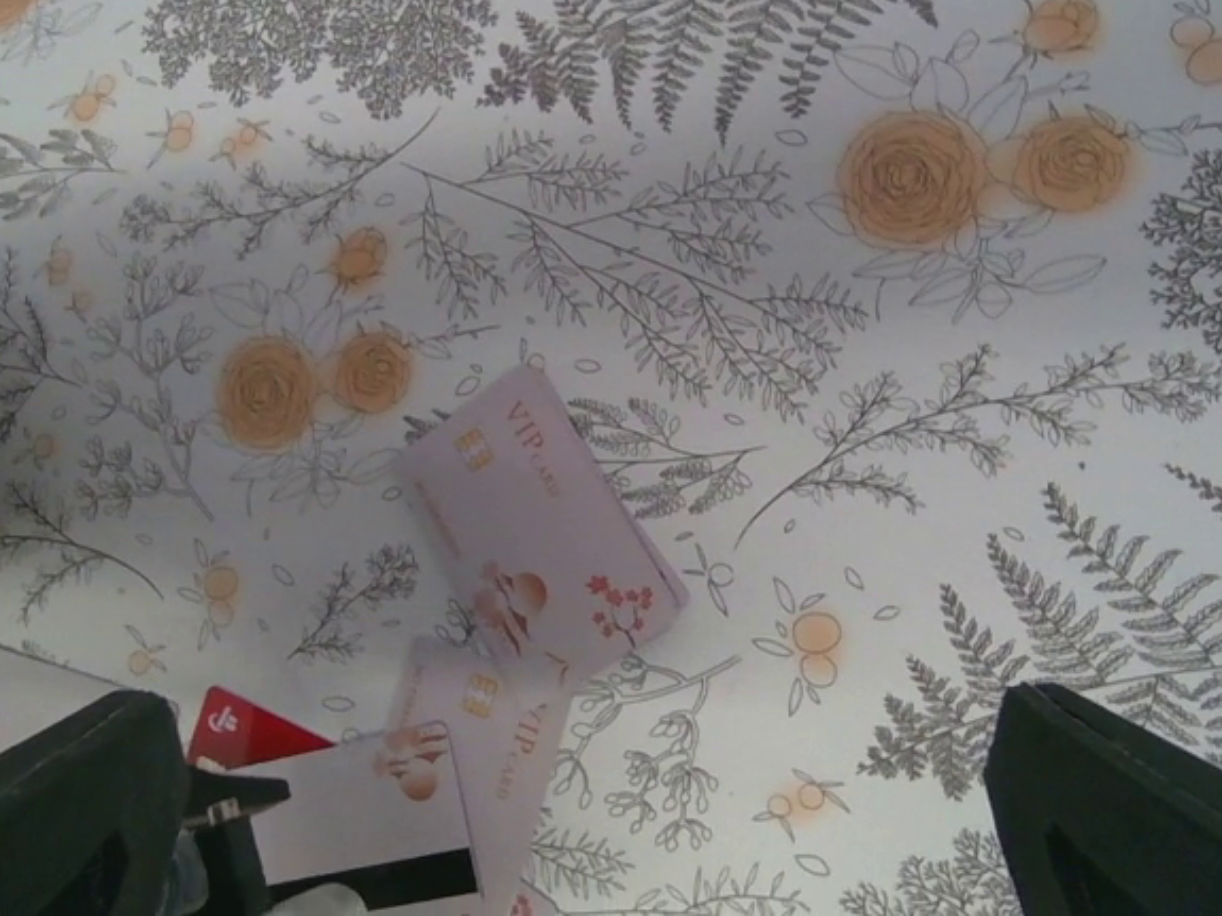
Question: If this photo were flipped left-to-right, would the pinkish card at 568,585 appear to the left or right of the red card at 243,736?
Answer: Left

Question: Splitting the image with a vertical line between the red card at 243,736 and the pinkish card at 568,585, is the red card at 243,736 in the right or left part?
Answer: Left

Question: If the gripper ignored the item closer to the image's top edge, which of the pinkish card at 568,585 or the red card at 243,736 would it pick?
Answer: The red card

